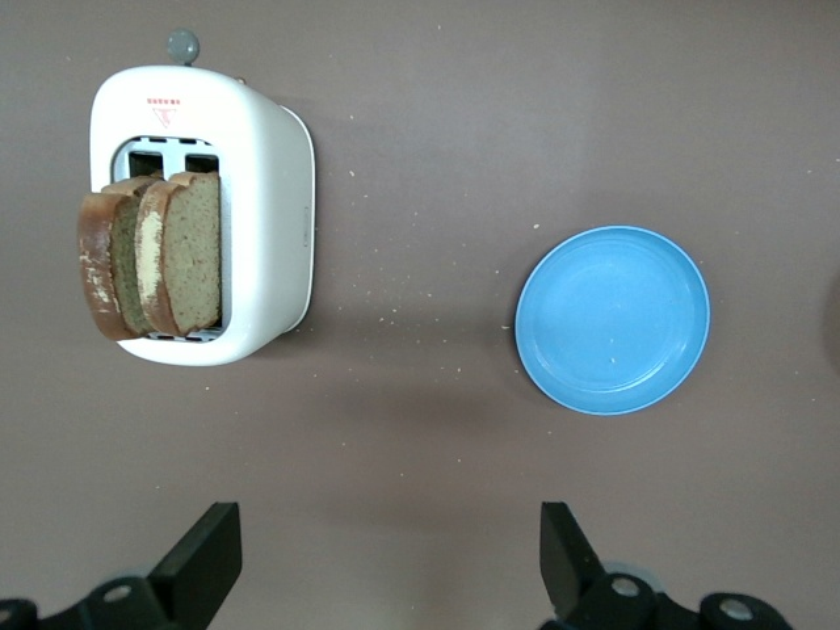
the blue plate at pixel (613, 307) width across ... 19.7 centimeters.
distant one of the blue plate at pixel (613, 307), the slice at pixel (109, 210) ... The blue plate.
